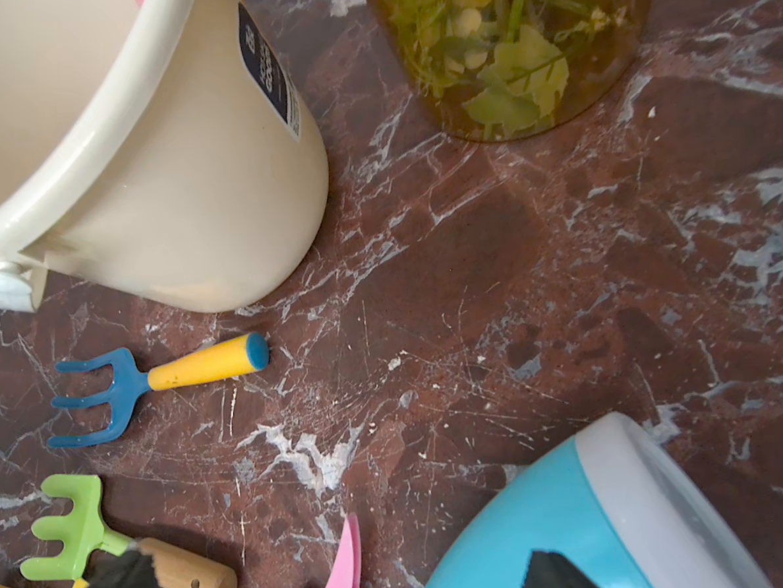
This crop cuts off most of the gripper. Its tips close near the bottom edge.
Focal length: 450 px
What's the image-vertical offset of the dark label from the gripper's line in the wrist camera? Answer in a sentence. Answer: Nudge it 0.084 m up.
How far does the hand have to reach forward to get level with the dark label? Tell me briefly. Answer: About 0.208 m, forward only.
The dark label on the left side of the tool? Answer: Yes
